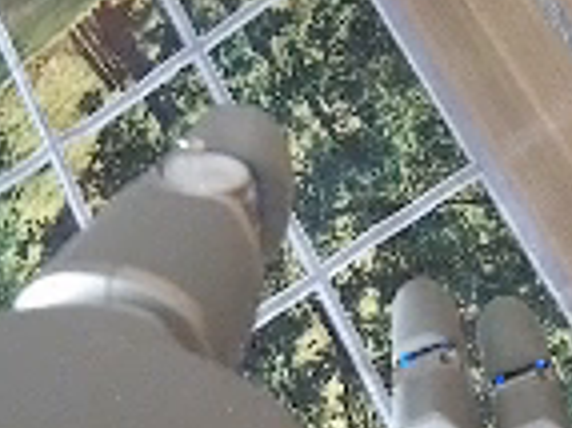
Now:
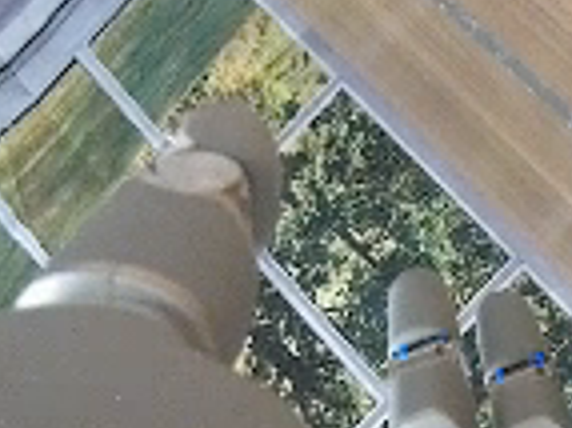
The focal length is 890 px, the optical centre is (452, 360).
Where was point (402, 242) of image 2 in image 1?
[367, 122]
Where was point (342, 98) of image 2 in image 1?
out of view
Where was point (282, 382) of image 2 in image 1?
hidden
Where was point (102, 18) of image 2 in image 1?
out of view
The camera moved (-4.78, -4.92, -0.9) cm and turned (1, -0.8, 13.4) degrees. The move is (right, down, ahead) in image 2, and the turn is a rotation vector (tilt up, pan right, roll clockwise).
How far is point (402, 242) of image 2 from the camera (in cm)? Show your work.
In image 1: (367, 122)
Lens distortion: small, but non-square pixels can throw off triangulation
Depth by eye: about 65.0 cm
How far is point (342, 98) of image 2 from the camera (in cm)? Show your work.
In image 1: out of view, so can't triangulate
Depth by eye: about 68.4 cm
